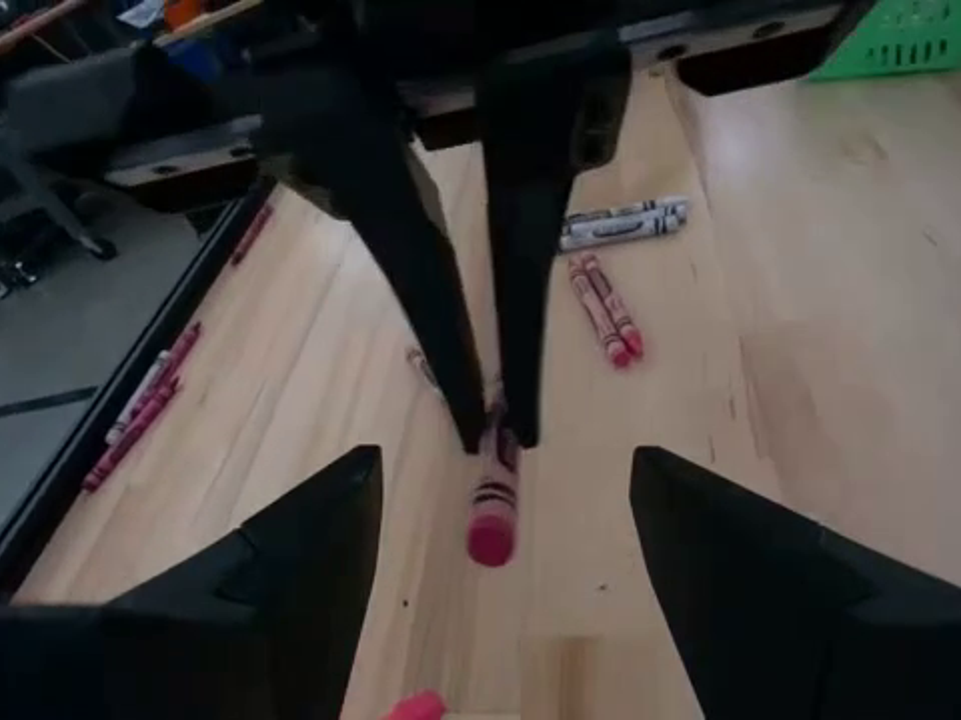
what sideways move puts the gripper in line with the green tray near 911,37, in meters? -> 0.248 m right
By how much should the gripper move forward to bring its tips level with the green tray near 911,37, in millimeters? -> ~316 mm
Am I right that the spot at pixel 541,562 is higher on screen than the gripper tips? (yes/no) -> no
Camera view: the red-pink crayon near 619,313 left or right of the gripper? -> right
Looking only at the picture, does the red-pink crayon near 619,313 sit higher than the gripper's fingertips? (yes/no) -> yes
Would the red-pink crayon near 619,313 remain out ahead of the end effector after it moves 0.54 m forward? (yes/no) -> no
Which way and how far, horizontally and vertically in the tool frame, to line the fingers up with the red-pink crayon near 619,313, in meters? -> 0.068 m right, 0.030 m down
